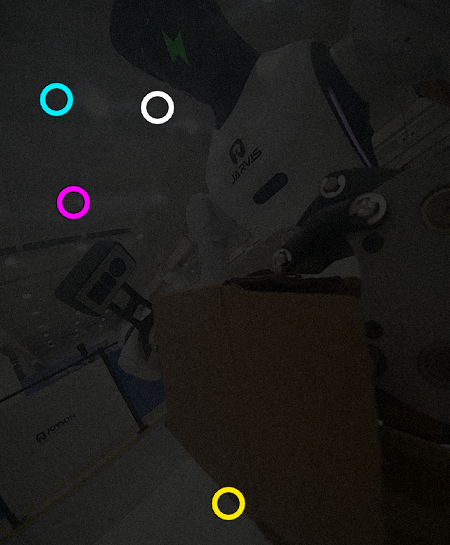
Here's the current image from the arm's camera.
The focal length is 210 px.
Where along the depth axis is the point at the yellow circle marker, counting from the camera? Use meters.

0.33

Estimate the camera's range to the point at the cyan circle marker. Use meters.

2.79

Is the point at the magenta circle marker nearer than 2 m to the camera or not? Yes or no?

no

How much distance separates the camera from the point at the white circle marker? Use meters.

3.62

